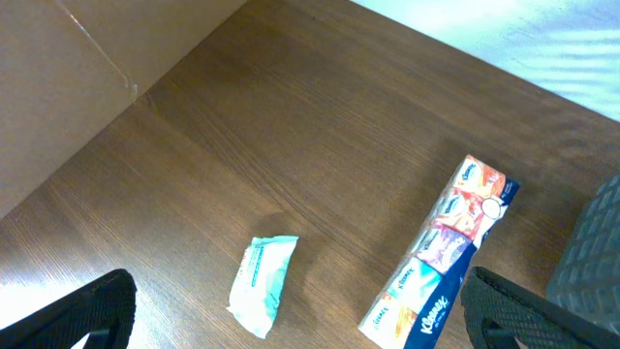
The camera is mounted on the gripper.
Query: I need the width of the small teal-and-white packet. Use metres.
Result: 0.060
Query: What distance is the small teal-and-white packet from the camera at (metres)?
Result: 0.387
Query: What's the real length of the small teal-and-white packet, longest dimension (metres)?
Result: 0.114
